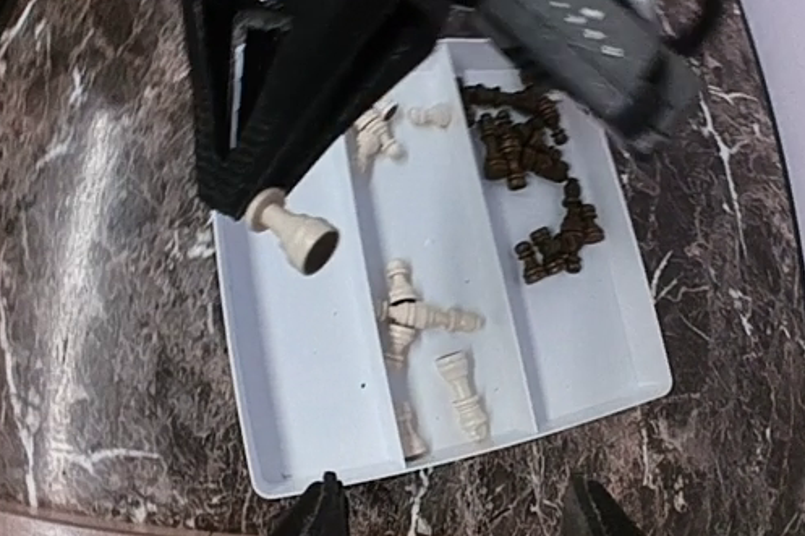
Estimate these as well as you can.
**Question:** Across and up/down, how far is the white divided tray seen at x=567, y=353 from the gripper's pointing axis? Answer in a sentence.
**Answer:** Go 7.5 centimeters to the right and 14.4 centimeters down.

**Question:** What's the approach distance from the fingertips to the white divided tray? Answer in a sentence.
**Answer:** That'd be 22.5 centimeters.

